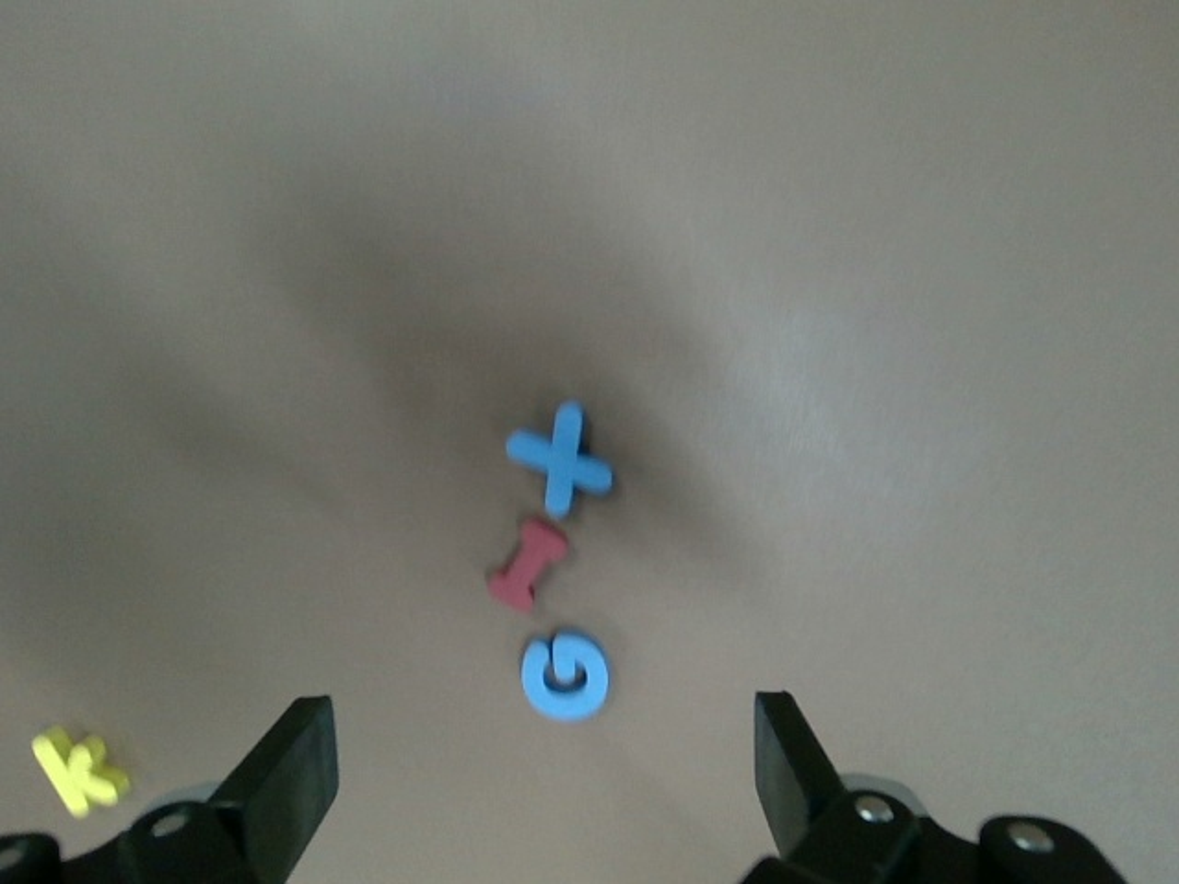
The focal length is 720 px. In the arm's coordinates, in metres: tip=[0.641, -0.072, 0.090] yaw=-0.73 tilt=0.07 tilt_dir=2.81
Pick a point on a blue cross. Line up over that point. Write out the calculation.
Blue cross: pixel (571, 470)
Where the gripper would land: (577, 577)
Gap right in the image ≈ -0.001 m
Gap up in the image ≈ 0.040 m
Image right, in the arm's axes = (cos(yaw), sin(yaw)) = (cos(-0.73), sin(-0.73)) = (0.745, -0.667)
Image up, in the arm's axes = (-sin(yaw), cos(yaw)) = (0.667, 0.745)
Move = gap right × image right + gap up × image up = -0.001 × (0.745, -0.667) + 0.040 × (0.667, 0.745) = (0.026, 0.030) m
Goal = tip + move = (0.641, -0.072) + (0.026, 0.030) = (0.667, -0.042) m
Distance to move = √(0.026² + 0.030²) = 0.040 m
Lined up already (within 0.02 m)? 0.040 ≥ 0.02, so no
